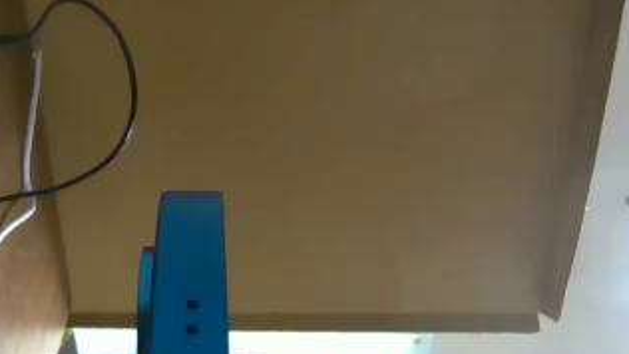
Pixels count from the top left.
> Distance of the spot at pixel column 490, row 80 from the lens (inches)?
Looks like 37.4 in.
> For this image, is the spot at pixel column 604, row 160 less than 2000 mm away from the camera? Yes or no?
no
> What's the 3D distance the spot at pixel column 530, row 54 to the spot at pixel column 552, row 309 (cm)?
The distance is about 42.2 cm.
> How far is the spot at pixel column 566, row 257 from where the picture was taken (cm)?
I'd estimate 107.3 cm.
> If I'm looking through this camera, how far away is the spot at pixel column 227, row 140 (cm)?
94.1 cm from the camera.
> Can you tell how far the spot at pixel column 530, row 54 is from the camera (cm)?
The spot at pixel column 530, row 54 sits about 94.2 cm away.
